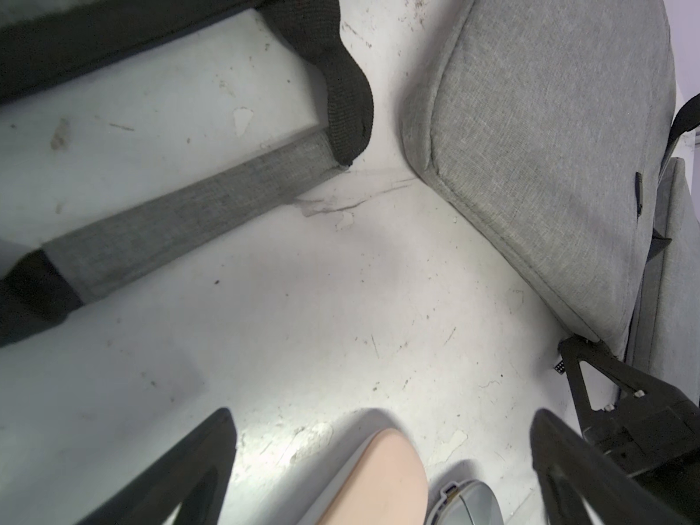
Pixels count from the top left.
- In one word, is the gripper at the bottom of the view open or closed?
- Open
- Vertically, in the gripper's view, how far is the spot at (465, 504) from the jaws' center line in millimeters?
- 108 millimeters down
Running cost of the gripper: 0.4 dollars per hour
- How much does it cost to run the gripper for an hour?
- It costs 0.4 dollars per hour to run the gripper.
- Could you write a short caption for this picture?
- Grey fabric bags with black straps rest on a scuffed white surface beside a pink object.
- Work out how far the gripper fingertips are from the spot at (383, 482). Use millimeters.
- 54 millimeters
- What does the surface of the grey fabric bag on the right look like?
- Heathered, woven grey fabric
